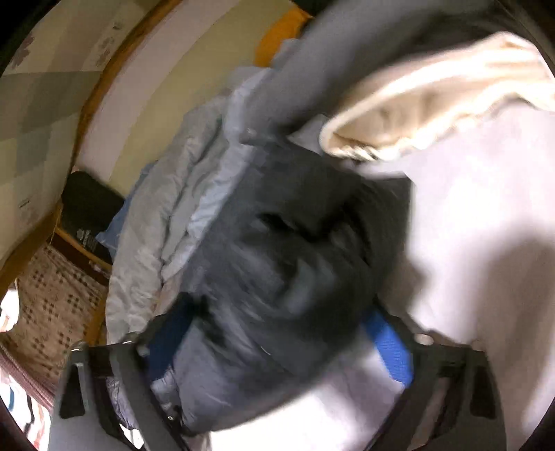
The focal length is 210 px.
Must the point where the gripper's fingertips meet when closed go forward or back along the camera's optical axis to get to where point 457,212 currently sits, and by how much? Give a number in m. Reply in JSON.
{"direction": "back", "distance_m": 0.028}

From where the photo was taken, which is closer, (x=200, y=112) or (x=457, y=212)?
(x=457, y=212)

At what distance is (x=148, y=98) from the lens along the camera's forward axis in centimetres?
75.5

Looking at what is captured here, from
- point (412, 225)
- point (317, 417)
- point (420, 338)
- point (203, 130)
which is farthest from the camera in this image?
point (203, 130)

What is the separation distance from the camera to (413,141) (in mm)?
150

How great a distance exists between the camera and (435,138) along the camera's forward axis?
0.134 m

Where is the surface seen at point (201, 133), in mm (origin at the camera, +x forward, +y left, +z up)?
(612, 251, 333)

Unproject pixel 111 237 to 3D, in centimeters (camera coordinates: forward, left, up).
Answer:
(98.1, 97.8, -1.5)

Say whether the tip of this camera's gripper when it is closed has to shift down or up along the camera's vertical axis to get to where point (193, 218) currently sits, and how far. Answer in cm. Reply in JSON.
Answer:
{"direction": "up", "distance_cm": 8.5}

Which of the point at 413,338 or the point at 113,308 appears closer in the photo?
the point at 413,338

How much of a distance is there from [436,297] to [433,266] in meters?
0.019

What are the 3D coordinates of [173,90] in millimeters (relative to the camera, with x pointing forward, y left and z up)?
(769, 502, 696)

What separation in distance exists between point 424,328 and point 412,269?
3.8 centimetres

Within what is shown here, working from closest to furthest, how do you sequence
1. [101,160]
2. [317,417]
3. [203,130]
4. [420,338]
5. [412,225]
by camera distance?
[420,338], [317,417], [412,225], [203,130], [101,160]

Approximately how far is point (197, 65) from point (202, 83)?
0.348 feet

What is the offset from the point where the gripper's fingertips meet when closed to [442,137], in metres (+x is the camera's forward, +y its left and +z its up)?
(0.001, -0.141, 0.121)

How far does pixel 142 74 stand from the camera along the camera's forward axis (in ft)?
2.216

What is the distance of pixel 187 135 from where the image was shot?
63.6 centimetres

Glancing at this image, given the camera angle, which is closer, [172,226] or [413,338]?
[413,338]

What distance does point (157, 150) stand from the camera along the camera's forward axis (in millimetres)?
903

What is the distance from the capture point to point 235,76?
60.2cm

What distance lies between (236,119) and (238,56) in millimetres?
560

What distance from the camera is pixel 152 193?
0.678 meters

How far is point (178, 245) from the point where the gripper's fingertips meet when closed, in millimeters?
613

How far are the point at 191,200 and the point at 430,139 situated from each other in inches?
24.91

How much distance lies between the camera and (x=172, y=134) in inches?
34.66

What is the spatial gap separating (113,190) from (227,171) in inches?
37.39
